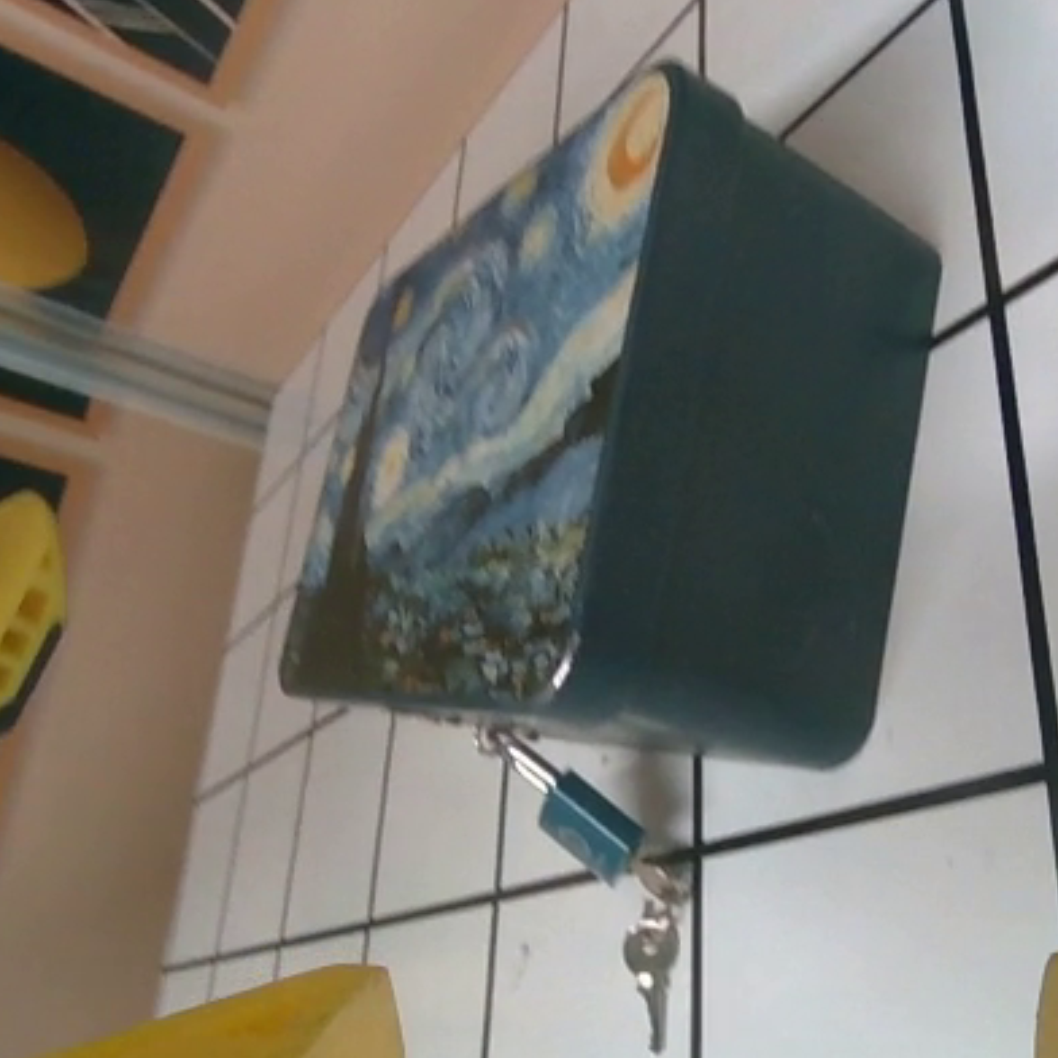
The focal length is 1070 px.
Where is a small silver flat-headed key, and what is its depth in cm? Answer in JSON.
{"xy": [654, 945], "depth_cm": 25.8}
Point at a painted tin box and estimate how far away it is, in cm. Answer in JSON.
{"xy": [619, 481], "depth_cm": 18.2}
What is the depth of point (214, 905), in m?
0.573
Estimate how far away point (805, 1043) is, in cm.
21.4
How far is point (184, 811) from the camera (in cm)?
70.6
